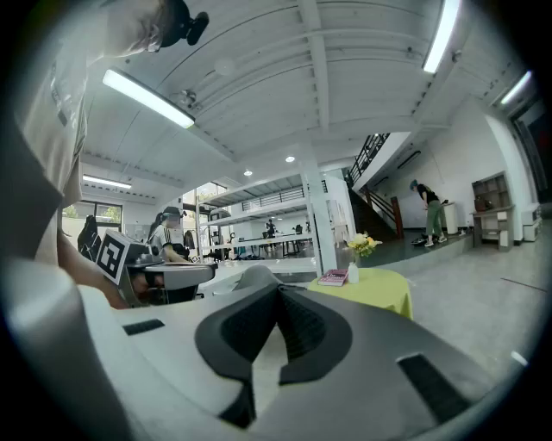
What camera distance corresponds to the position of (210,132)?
1.836 meters

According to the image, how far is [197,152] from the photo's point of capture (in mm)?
2228

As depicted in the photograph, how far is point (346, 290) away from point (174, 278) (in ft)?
2.639

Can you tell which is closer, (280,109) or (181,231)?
(280,109)

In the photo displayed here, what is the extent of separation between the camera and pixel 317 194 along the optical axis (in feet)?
6.599

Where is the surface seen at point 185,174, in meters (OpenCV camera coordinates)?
(-2.353, -1.126, 2.873)

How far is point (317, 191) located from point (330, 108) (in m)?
1.415

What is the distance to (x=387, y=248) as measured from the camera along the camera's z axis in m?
2.559

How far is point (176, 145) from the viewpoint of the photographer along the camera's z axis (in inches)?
73.79

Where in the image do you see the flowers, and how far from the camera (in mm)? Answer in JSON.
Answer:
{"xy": [360, 245], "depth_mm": 677}

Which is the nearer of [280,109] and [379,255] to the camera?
[280,109]

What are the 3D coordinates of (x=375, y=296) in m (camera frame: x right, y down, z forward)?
(0.482, 0.387, 0.488)

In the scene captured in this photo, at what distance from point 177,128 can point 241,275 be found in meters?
2.292

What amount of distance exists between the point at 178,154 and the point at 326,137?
9.598ft

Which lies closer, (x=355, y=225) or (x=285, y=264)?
(x=285, y=264)

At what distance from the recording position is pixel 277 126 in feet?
6.606

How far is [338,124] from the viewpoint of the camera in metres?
1.983

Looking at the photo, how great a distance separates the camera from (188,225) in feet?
17.568
